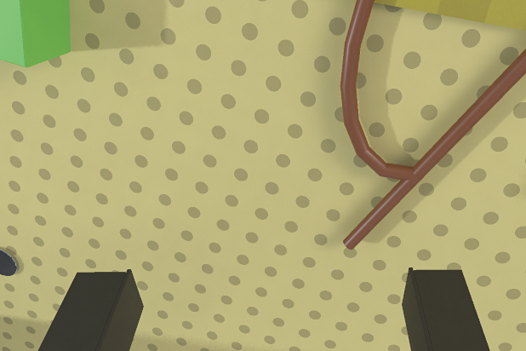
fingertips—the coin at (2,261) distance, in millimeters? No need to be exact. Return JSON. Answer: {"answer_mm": 192}
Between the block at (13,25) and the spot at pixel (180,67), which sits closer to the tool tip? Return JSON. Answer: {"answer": "spot at pixel (180,67)"}
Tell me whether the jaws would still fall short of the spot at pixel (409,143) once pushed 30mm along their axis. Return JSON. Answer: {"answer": true}
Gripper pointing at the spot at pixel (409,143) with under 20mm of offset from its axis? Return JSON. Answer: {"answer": false}
